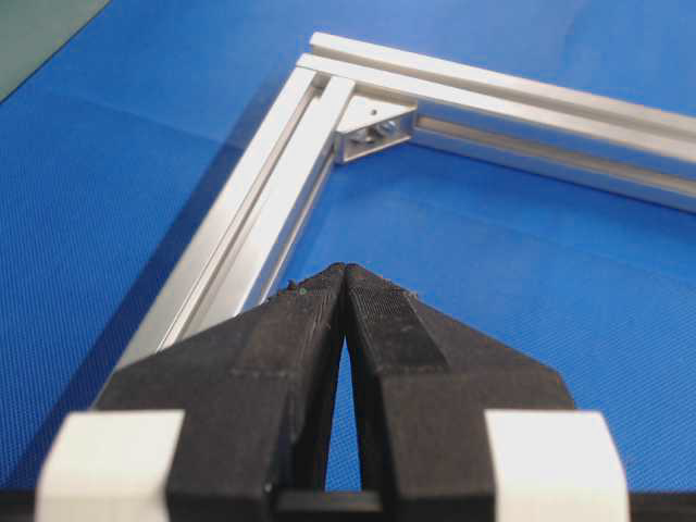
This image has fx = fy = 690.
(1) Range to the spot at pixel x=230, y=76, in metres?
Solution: 0.352 metres
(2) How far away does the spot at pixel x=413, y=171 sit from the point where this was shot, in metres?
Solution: 0.315 metres
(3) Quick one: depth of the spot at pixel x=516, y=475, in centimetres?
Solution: 6.3 centimetres
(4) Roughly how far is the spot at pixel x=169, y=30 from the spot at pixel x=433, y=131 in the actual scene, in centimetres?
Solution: 16.1 centimetres
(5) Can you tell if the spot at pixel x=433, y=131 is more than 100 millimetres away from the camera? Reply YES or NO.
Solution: YES
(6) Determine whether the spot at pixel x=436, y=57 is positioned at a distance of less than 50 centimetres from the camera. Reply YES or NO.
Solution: YES
